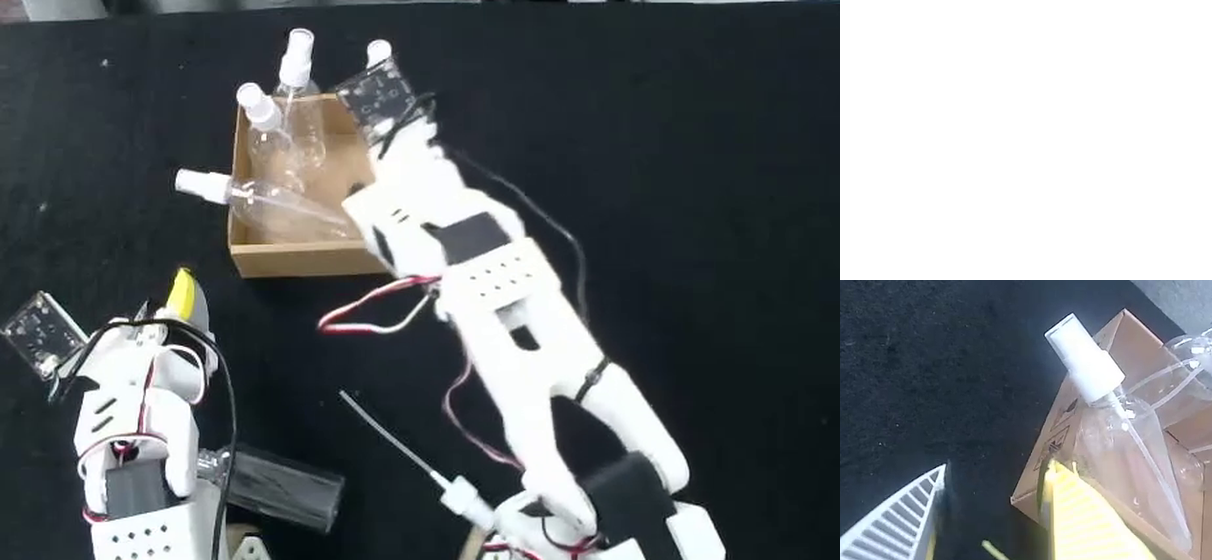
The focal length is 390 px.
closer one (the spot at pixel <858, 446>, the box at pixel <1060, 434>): spot at pixel <858, 446>
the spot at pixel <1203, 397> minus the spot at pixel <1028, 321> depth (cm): -7.3
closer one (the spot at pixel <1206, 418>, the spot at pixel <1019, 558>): spot at pixel <1019, 558>
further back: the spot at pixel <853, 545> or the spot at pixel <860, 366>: spot at pixel <860, 366>
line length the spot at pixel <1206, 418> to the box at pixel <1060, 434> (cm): 14.5
